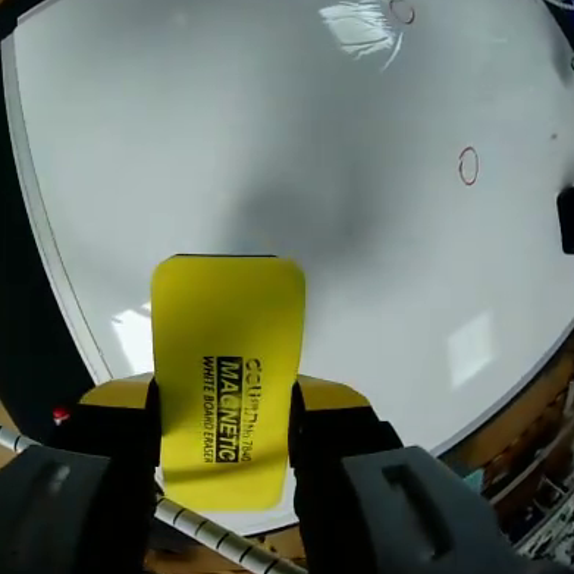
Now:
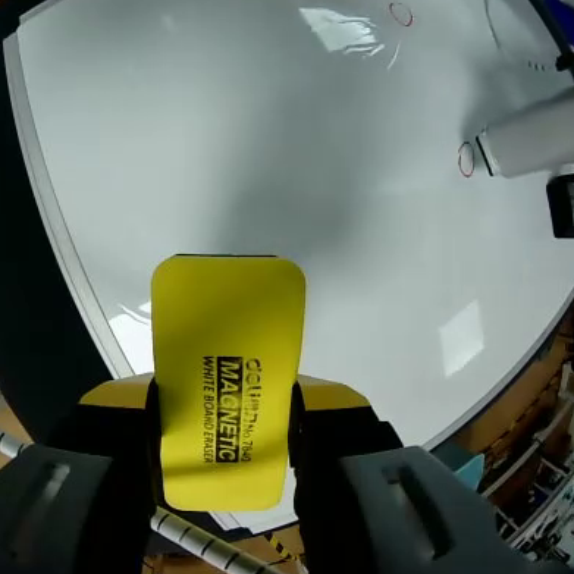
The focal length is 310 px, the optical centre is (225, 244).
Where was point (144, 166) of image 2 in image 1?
[130, 166]
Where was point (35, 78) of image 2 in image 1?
[30, 78]
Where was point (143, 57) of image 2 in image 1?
[133, 56]
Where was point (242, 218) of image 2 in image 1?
[230, 221]
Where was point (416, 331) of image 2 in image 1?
[416, 345]
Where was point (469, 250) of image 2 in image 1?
[476, 260]
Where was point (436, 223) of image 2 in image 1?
[441, 231]
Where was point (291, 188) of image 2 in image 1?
[282, 191]
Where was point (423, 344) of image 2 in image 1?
[423, 360]
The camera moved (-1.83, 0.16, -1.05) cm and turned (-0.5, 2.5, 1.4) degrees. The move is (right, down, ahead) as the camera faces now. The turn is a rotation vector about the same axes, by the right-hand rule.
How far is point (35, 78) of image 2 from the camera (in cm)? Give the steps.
Match in image 1: (30, 78)
Lens distortion: too large to triangulate
Depth ≈ 20.5 cm
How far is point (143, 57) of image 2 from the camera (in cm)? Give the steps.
Match in image 1: (133, 56)
Lens distortion: too large to triangulate
Depth ≈ 20.7 cm
